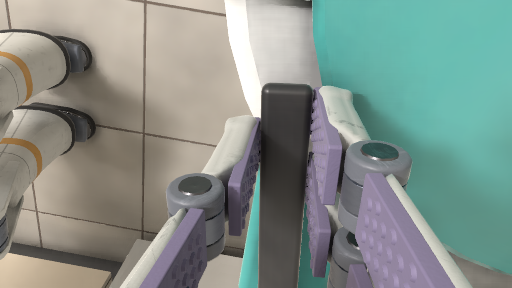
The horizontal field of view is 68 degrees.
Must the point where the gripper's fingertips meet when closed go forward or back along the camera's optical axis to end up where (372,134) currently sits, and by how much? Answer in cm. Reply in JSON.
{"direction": "forward", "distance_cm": 1.8}

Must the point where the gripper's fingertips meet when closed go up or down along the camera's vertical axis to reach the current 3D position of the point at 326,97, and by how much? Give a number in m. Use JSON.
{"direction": "up", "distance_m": 0.021}

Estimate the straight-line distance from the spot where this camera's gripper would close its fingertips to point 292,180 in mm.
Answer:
15

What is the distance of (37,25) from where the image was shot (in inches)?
32.05

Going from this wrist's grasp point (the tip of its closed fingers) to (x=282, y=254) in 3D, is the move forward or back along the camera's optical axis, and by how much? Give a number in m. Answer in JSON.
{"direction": "forward", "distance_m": 0.029}

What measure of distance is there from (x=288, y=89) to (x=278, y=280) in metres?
0.087

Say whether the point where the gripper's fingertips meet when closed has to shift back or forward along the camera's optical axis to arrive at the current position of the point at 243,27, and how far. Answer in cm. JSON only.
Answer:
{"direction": "forward", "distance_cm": 2.1}

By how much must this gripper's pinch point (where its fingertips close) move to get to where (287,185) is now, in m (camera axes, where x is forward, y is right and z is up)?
(0.013, 0.002, -0.010)

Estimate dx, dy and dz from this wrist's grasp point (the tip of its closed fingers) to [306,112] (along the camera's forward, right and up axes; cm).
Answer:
(0.0, 0.8, 1.7)

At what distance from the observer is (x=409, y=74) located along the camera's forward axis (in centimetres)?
13.6

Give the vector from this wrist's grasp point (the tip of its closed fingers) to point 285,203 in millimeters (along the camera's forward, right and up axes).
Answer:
(17, 2, -17)

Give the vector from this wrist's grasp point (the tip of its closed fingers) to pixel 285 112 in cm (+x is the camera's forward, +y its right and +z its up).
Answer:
(0.1, 0.1, 1.7)

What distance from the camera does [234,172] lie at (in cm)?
10.5

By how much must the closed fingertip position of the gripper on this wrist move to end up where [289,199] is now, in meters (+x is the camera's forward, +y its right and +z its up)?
(0.016, 0.003, -0.015)

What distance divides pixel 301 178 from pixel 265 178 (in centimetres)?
1.4

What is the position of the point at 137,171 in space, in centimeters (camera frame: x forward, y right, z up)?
(95.4, -29.9, -6.9)

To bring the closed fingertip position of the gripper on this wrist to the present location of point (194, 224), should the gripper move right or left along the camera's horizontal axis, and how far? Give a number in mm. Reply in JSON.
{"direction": "left", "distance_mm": 23}

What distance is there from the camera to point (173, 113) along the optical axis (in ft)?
2.866

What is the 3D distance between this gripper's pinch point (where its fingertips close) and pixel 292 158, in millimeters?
9

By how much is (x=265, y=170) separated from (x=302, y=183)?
15 mm
